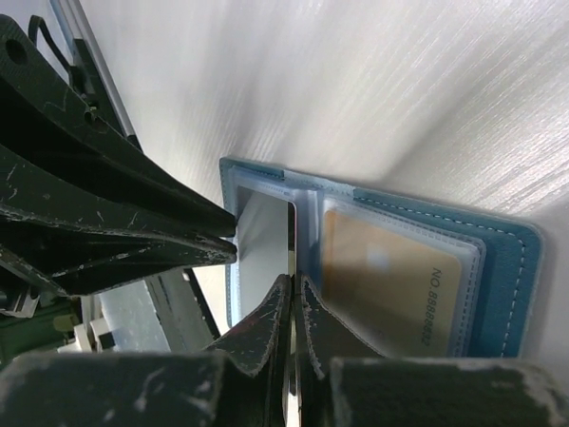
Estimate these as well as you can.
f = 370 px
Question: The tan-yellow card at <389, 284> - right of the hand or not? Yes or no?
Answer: yes

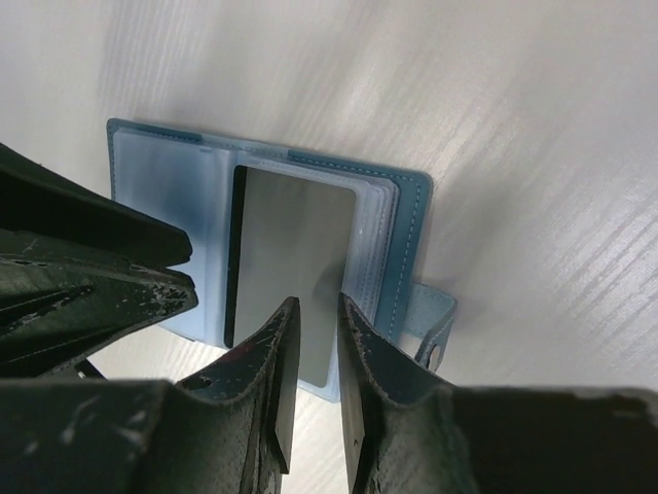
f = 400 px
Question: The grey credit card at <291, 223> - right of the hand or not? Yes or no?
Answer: no

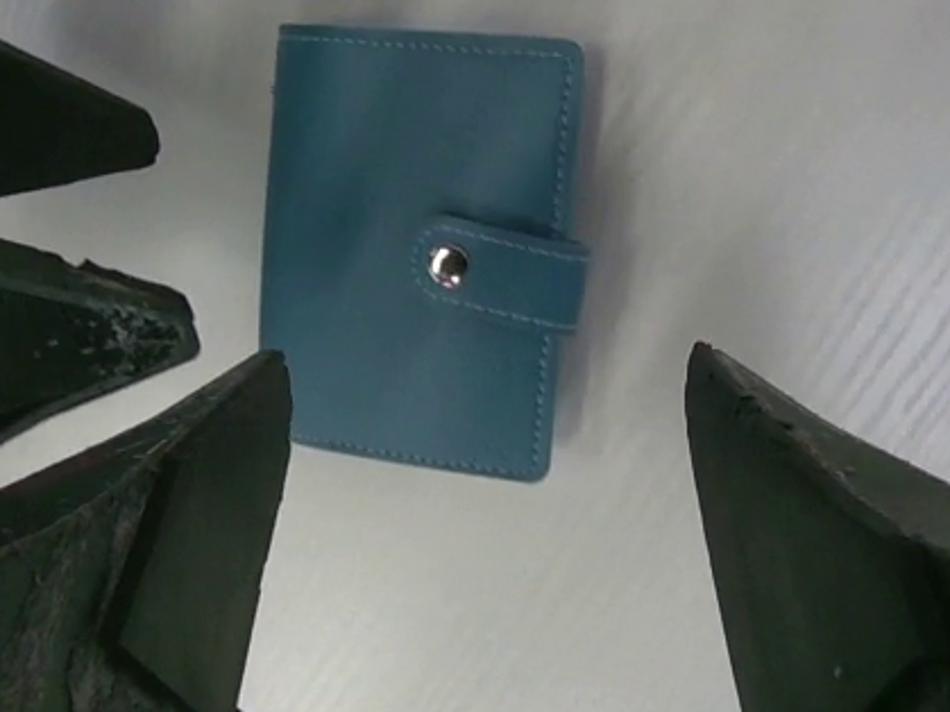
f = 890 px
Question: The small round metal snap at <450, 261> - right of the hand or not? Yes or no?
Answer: no

